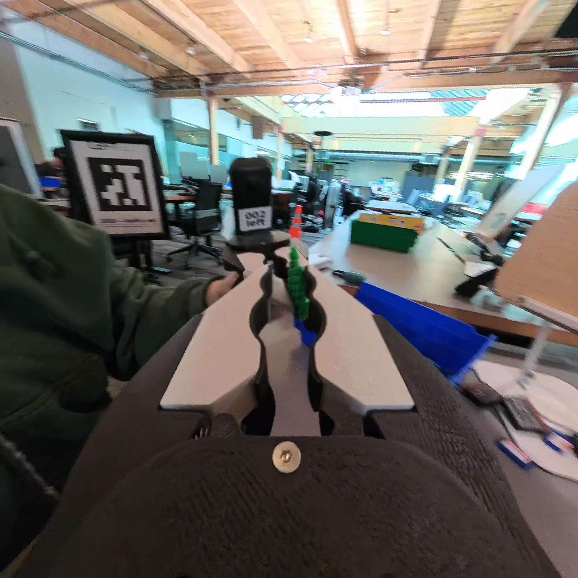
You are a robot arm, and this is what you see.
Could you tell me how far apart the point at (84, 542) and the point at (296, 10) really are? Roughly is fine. Roughly 19 ft.
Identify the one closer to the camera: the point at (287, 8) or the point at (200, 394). The point at (200, 394).
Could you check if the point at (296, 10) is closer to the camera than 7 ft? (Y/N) N.
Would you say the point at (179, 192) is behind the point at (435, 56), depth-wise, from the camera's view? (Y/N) N.
